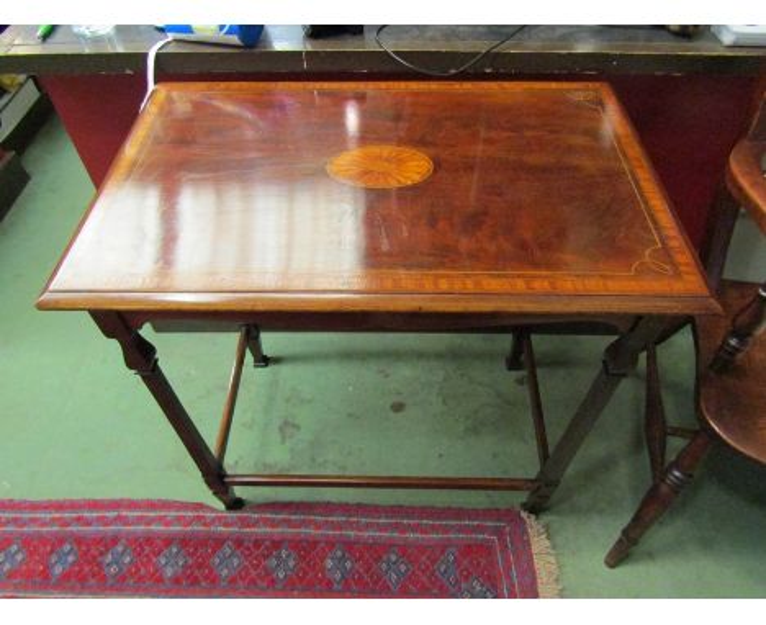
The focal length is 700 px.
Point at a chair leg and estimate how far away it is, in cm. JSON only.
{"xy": [655, 416], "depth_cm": 125.3}
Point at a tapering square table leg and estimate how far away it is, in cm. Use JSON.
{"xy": [167, 401], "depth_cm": 106.2}
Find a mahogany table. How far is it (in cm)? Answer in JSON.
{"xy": [382, 234], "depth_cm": 90.4}
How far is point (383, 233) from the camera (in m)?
0.906
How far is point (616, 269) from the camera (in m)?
0.857
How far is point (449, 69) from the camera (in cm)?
120.3
